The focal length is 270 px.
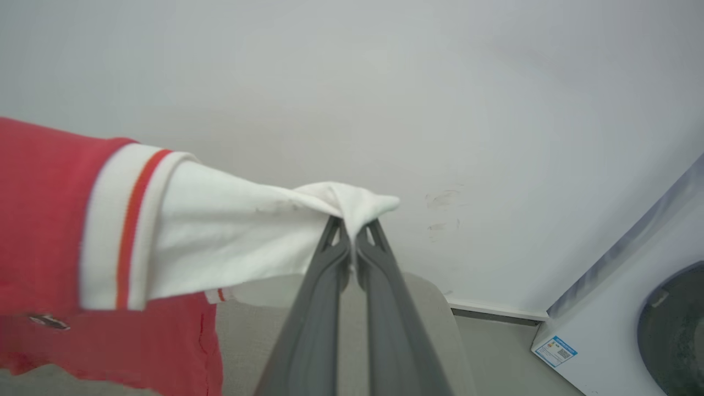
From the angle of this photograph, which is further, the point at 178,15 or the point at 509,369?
the point at 509,369

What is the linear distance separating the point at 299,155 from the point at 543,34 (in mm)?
522

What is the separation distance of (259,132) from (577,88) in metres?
0.653

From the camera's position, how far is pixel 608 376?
69.0cm

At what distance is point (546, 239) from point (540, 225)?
0.059 m

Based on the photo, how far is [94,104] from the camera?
0.574 metres

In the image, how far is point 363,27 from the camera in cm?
47.3

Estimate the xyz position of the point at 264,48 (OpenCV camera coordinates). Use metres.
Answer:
(-0.163, -0.276, 0.500)

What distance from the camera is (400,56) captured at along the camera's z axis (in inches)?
19.48

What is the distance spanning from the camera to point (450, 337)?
491 millimetres

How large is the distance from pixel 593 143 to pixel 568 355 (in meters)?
0.615

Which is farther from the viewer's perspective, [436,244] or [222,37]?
[436,244]

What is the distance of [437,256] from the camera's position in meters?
0.766

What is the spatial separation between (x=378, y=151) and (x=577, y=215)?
1.776 ft

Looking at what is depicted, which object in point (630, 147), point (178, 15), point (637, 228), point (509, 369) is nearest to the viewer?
point (178, 15)

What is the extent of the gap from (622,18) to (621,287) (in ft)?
1.934

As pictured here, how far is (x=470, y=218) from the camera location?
688mm

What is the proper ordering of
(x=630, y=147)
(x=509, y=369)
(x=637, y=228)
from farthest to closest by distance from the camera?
(x=509, y=369), (x=637, y=228), (x=630, y=147)

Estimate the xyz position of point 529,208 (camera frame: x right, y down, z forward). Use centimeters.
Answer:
(44.7, 3.5, 66.3)

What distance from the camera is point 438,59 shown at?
19.45 inches

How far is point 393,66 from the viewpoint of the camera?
0.505m

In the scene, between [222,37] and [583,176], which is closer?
[222,37]

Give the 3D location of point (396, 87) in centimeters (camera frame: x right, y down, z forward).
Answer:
(8.8, -21.0, 52.5)
